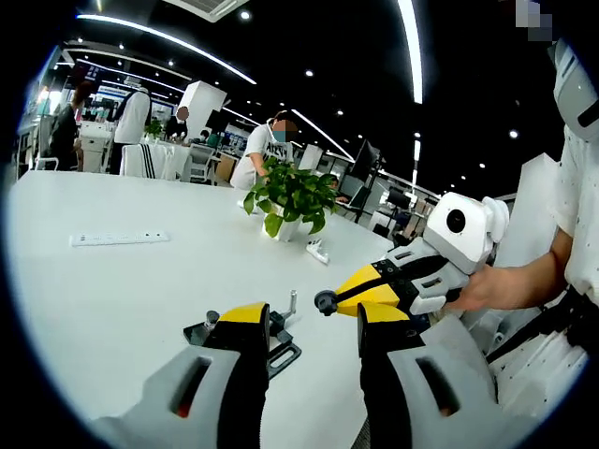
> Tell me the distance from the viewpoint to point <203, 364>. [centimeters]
Roughly 5.0 centimeters.
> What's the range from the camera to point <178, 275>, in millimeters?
Roughly 333 millimeters.
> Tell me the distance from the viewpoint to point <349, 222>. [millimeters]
Roughly 1742 millimeters.
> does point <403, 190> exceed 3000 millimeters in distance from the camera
Yes.
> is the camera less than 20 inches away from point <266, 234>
No.
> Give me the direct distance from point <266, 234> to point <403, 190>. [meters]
Roughly 5.382 meters.
